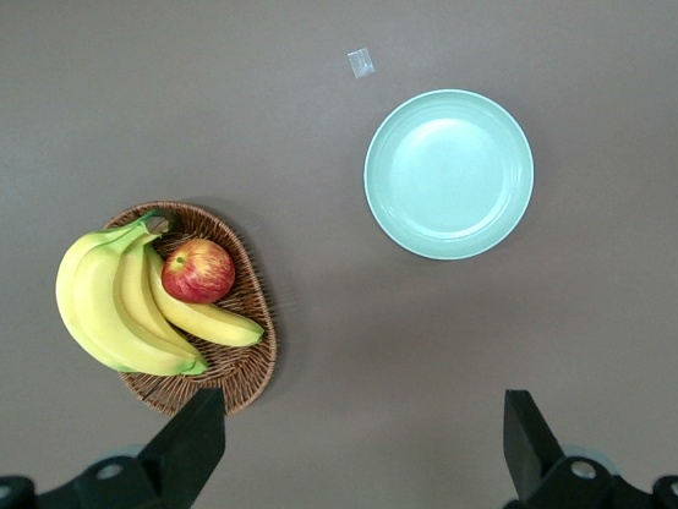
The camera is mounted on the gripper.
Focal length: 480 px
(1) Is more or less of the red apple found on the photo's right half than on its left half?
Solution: less
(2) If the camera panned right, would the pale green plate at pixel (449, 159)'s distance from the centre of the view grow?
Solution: no
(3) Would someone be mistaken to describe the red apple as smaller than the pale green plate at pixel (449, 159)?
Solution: no
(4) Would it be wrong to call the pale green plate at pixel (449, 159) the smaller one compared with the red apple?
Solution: yes
